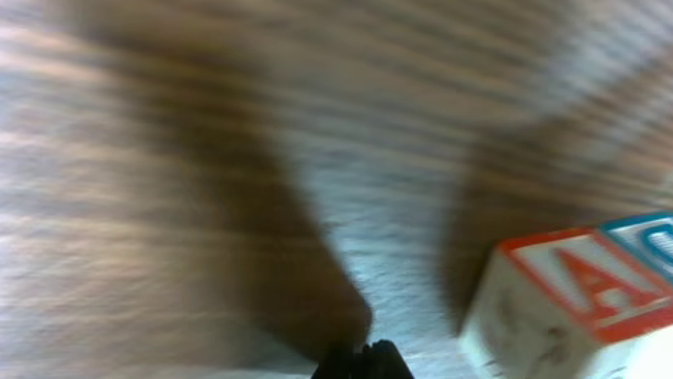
In camera coordinates, point (386, 42) has a depth of 64 millimeters.
In camera coordinates, point (500, 332) has a depth of 94 millimeters.
In camera coordinates, point (388, 157) has a depth of 75 millimeters.
